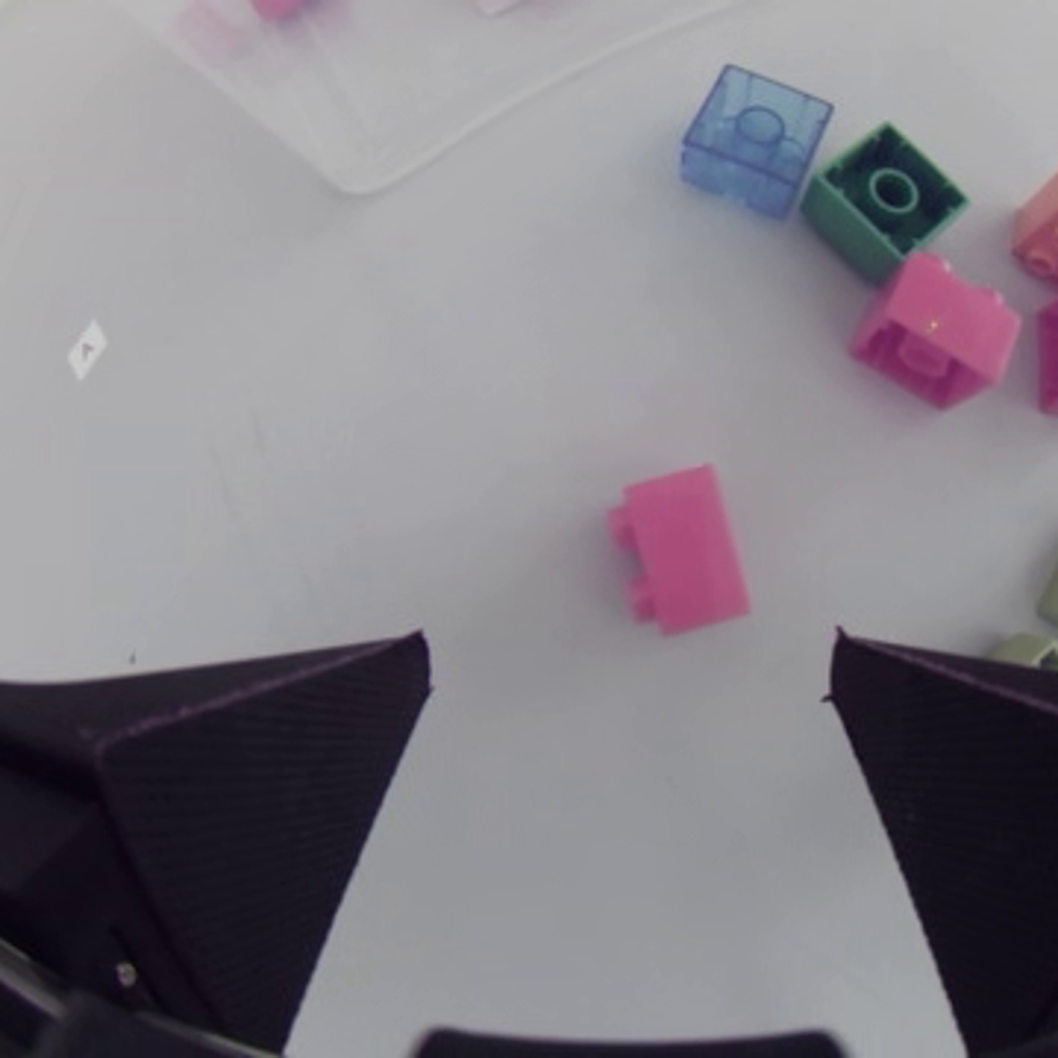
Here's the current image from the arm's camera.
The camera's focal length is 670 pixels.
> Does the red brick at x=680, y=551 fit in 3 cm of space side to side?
Yes
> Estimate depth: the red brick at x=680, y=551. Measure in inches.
Roughly 5.2 in
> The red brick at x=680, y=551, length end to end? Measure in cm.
Roughly 3.1 cm
